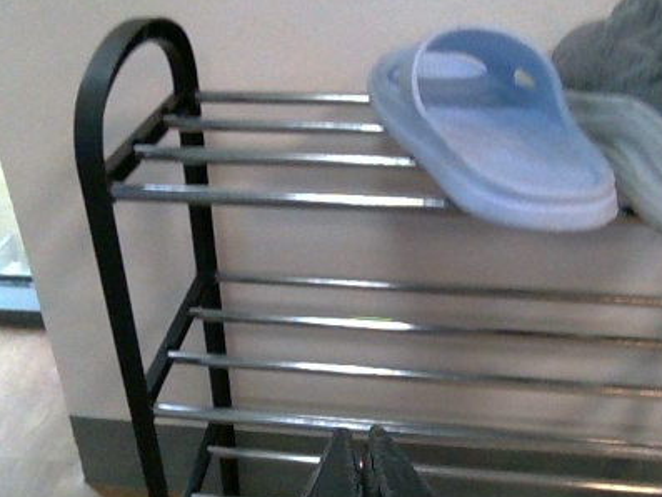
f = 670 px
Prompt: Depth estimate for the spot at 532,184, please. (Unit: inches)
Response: 12.1 inches

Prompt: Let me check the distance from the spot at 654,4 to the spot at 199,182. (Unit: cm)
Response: 34.8 centimeters

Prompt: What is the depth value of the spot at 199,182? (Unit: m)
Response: 0.553 meters

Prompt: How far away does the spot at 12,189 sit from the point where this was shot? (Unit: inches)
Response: 24.2 inches

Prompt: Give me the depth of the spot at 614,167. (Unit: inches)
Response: 13.4 inches

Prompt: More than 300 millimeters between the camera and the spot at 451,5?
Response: yes

